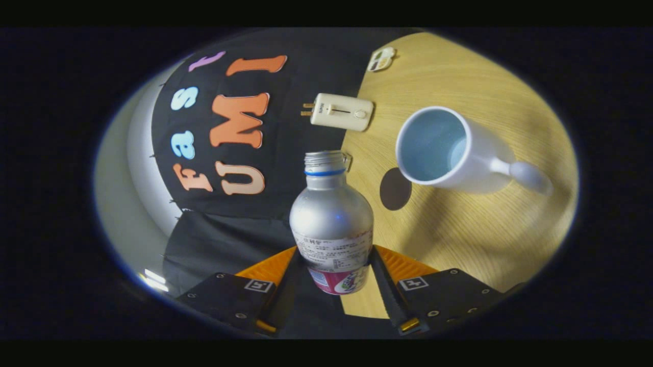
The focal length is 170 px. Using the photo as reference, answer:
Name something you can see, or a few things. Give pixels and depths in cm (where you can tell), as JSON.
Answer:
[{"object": "wooden table", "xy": [475, 235]}, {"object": "silver metal bottle", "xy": [331, 219], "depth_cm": 9.8}, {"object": "white cup", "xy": [442, 148], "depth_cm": 15.3}, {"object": "cream plug-in timer switch", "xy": [341, 112], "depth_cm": 39.6}, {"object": "round dark brown coaster", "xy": [395, 189], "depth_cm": 30.7}, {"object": "white wall", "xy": [127, 204]}]

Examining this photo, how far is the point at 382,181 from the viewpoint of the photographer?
14.27 inches

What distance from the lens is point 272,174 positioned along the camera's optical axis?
995 mm

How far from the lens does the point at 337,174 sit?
0.10m

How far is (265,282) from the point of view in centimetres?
7.2

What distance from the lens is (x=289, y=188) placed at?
110.1 centimetres

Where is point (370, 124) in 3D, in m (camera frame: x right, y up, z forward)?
(0.112, 0.209, 0.421)

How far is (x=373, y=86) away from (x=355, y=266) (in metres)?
0.49

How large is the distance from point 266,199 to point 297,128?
2.130ft

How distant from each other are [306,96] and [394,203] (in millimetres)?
666

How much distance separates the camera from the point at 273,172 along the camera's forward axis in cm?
98.2

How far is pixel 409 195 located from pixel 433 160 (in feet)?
0.38

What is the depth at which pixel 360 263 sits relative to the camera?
116mm

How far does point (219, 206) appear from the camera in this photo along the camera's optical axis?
116.1cm

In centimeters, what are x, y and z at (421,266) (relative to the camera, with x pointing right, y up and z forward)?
(6.1, -5.9, 8.9)

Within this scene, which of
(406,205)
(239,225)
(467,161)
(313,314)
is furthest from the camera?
(239,225)

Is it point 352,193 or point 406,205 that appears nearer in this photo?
point 352,193

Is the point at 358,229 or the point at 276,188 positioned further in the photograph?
the point at 276,188
